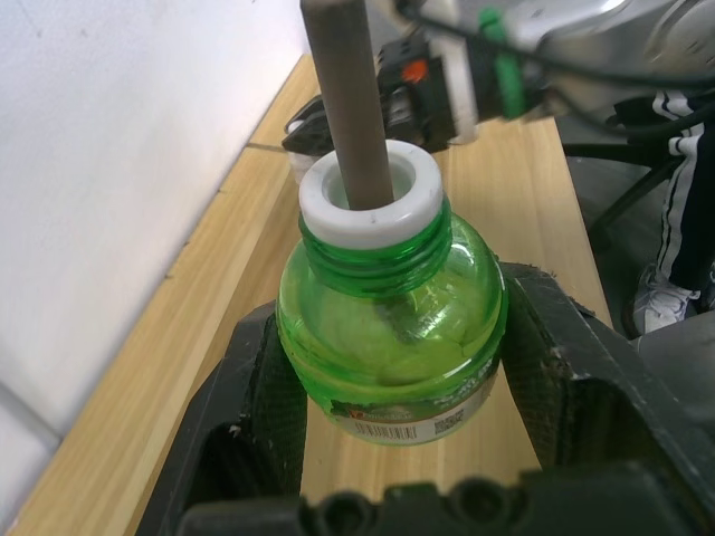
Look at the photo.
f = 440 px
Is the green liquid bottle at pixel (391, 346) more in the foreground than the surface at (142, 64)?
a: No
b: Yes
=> b: Yes
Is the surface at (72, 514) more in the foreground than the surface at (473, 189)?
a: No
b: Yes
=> b: Yes
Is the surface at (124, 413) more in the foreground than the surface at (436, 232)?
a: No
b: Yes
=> a: No
